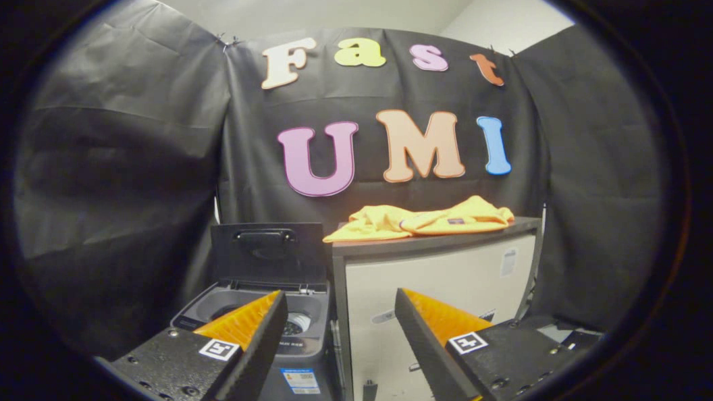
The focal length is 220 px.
From the viewpoint of this photo, pixel (483,256) is 0.28 m away.
The depth at pixel (192,116) is 0.59 m.
The distance between the lens and pixel (453,341) is 0.07 m.
From where the picture was taken, pixel (206,227) is about 0.69 m away.
